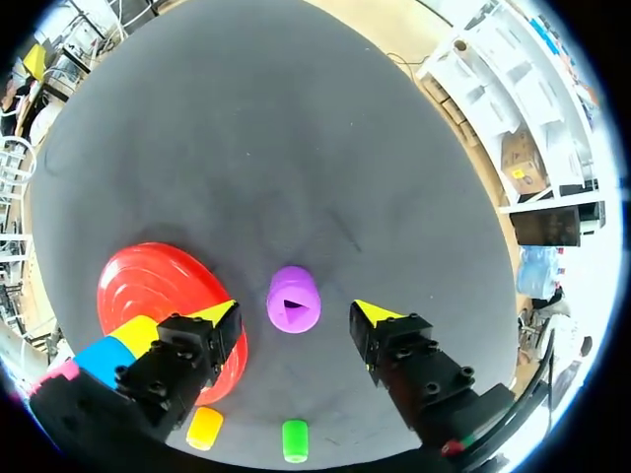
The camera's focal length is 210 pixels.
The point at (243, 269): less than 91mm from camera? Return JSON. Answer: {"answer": false}
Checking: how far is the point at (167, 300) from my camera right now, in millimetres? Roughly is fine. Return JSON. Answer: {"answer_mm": 138}
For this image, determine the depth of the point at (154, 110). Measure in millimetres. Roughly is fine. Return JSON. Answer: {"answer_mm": 162}
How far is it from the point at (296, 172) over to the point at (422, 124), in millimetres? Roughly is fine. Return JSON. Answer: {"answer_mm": 156}
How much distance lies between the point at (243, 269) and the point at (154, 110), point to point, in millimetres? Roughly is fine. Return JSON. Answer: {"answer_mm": 207}
